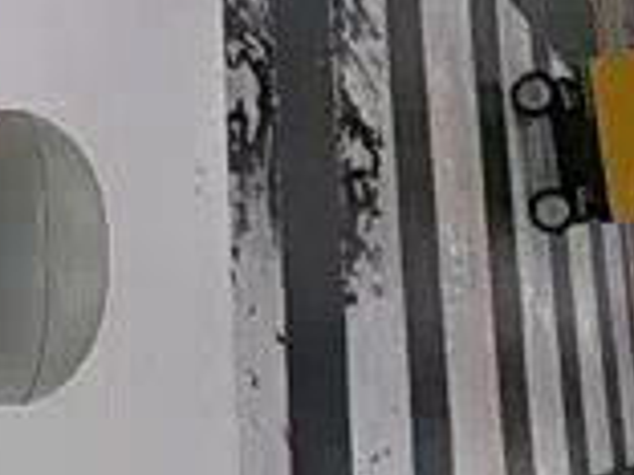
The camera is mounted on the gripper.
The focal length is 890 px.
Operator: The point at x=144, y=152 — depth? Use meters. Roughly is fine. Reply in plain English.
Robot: Close to 0.5 m.
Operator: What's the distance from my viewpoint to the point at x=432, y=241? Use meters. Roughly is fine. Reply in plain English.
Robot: Looks like 3.0 m.
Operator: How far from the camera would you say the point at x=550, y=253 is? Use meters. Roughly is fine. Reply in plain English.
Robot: 4.4 m.
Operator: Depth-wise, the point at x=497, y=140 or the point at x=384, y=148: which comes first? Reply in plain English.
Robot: I'd say the point at x=384, y=148.
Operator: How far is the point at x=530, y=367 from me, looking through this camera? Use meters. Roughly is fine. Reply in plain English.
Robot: Roughly 3.9 m.
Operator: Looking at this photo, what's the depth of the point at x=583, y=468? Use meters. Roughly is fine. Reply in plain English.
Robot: The camera is 4.5 m from the point at x=583, y=468.
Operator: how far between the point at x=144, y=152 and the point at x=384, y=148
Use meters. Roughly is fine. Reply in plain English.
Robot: I get 2.3 m.
